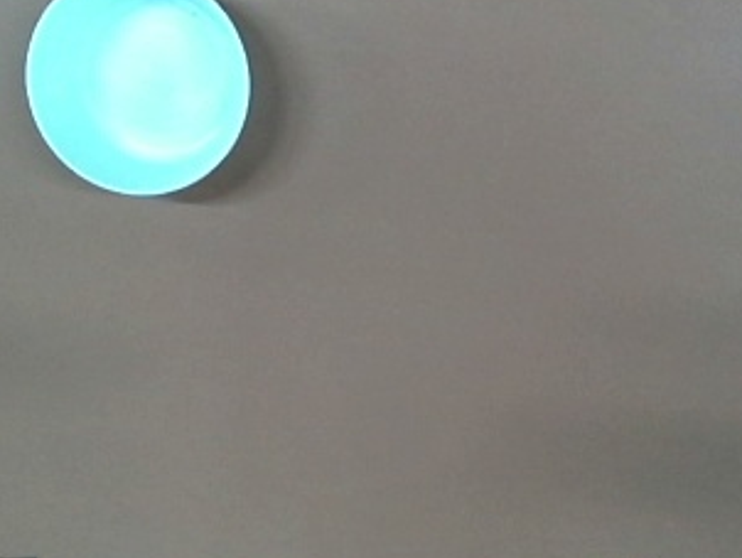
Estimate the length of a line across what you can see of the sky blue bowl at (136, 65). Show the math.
Actual size ~ 11.7 cm
Edges: (28, 81), (249, 81)
Apparent size = 249 - 28 = 221 px
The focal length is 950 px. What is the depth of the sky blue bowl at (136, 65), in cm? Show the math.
Depth = focal length * actual size / apparent size = 950 * 11.7 / 221 = 50.3 cm
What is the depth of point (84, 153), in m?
0.522
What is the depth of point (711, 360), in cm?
55.3
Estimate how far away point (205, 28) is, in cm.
52.2
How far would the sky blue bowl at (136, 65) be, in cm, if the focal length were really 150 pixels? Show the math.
Depth = focal length * actual size / apparent size = 150 * 11.7 / 221 = 7.9 cm
